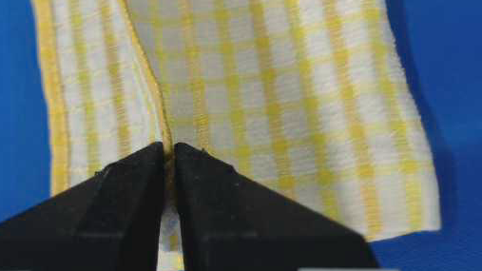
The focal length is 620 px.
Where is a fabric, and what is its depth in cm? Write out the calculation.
Position in the image: (217, 27)
Edges: (43, 70), (401, 70)
Size in the image = 401 − 43 = 358 px
Real size ≈ 12.9 cm
Depth = focal length × real size ÷ size in the image = 620 × 12.9 ÷ 358 = 22.3 cm
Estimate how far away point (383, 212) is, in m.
0.20
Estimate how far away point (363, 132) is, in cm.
20.0
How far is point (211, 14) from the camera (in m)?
0.22
